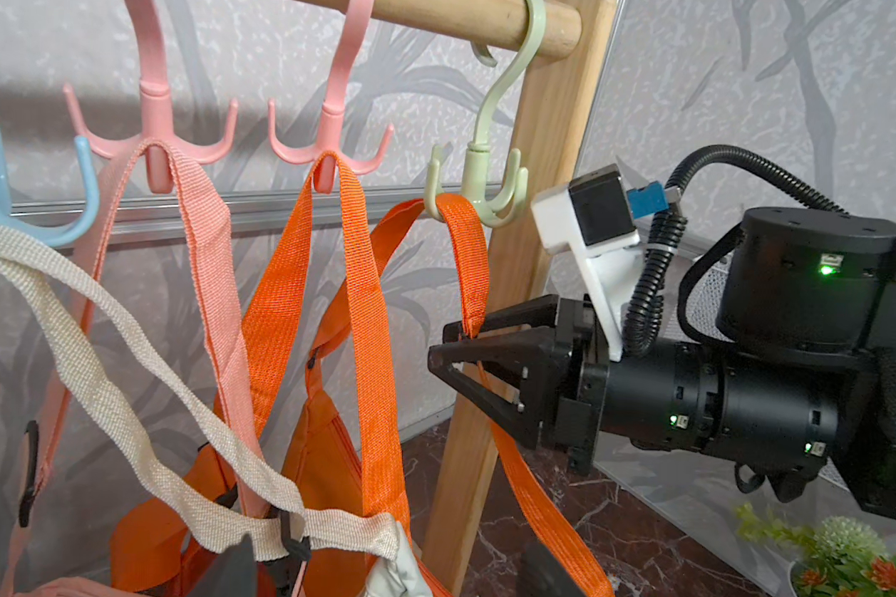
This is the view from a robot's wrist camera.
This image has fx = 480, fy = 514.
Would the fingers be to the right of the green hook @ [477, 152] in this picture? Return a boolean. false
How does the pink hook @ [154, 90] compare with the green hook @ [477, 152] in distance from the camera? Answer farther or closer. closer
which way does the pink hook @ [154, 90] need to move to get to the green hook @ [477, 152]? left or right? right
